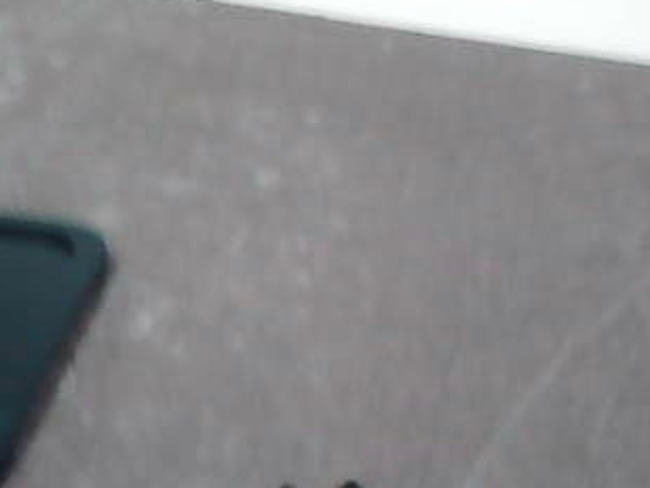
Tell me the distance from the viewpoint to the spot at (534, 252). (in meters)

Estimated at 0.434 meters.

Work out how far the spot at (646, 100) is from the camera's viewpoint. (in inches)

25.1 inches.

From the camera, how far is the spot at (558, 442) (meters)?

Around 0.321 meters.

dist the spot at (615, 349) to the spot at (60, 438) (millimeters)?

About 214 millimeters apart.

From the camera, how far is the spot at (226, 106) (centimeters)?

The spot at (226, 106) sits about 53.3 centimeters away.

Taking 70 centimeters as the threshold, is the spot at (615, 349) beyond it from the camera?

Nope.

